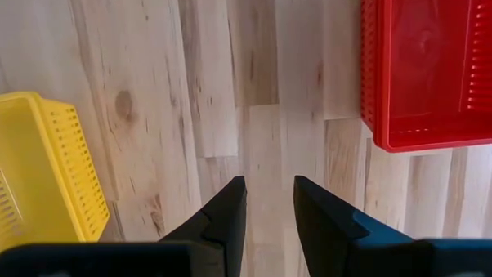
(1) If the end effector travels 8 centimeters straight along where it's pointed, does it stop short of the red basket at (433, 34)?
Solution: Yes
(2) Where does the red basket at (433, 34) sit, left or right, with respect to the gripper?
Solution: right
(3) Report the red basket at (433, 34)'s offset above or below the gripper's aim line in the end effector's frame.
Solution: 6.3 centimeters up
